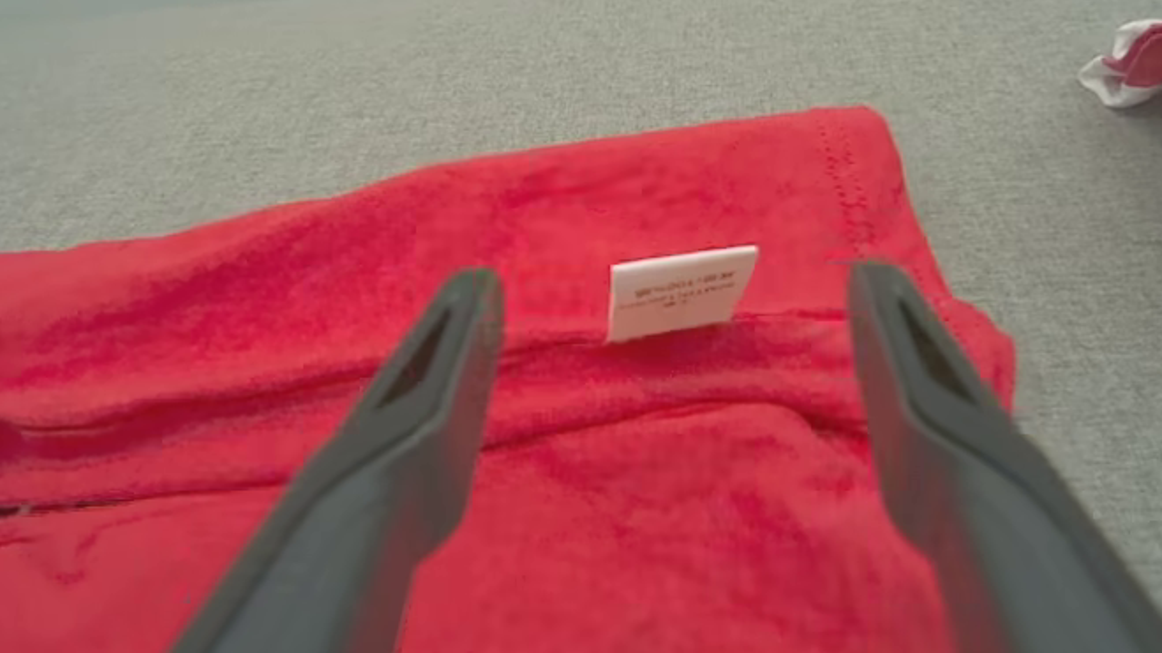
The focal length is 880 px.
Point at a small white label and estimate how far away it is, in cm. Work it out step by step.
Location: (683, 293)
Edges: (608, 305), (749, 281)
Apparent span = √((749 − 608)² + (305 − 281)²) = 143 px
Real span ≈ 3.0 cm
Distance from the camera = focal length × real span ÷ apparent span = 880 × 3.0 ÷ 143 = 18.5 cm
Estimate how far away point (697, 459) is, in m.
0.174
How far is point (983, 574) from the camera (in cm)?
6.9
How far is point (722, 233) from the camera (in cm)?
21.5
